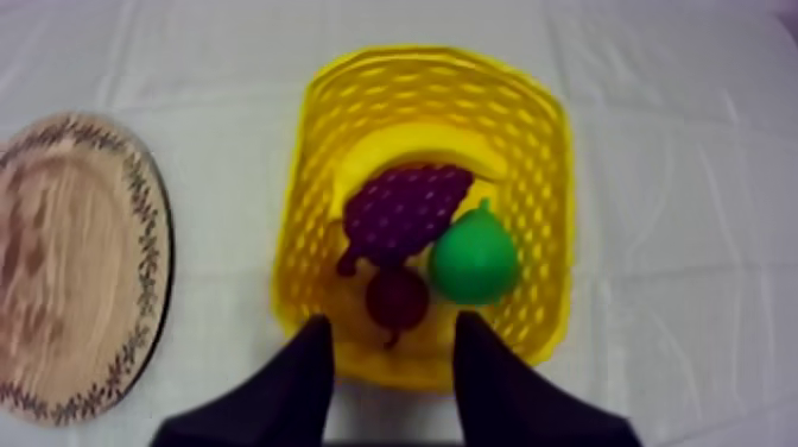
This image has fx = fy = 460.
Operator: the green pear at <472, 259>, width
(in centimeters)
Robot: ~6.7 centimeters
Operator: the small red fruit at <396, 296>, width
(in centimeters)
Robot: ~4.8 centimeters
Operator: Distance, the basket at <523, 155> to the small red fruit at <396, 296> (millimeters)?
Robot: ~147 millimeters
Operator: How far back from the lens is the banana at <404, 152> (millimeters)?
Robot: ~353 millimeters
